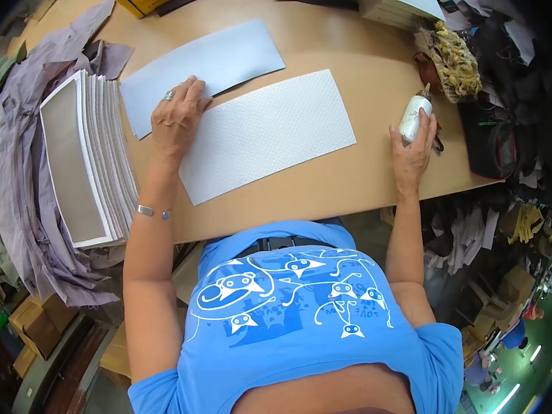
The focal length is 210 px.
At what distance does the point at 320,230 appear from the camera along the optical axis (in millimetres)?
327

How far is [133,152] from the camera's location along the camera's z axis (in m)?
0.300

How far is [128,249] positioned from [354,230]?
1.220m

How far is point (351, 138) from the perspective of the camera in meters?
0.316

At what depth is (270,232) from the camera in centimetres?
30.4

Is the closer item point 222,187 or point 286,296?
point 286,296

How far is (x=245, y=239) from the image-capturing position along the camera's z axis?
0.311m

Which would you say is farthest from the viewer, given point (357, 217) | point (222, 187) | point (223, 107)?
point (357, 217)

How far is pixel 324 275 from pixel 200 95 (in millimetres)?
267

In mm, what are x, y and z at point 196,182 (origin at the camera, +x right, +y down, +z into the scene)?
(-126, -40, 320)

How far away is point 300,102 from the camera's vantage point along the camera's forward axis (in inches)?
11.56

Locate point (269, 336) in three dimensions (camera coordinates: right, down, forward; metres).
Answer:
(-0.005, 0.115, 0.163)

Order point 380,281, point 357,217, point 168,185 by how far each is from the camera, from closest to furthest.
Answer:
point 380,281 < point 168,185 < point 357,217

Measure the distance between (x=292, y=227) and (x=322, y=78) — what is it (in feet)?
0.787

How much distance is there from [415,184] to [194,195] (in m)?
0.357

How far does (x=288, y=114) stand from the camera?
298mm

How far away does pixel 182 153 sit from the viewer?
26.0 centimetres

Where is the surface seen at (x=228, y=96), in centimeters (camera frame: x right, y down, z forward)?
(-6.9, -16.6, 28.1)

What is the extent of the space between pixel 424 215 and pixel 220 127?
90.0cm

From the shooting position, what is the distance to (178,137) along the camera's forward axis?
0.239 meters

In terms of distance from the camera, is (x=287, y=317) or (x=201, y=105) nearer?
(x=287, y=317)

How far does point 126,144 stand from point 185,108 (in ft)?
0.478
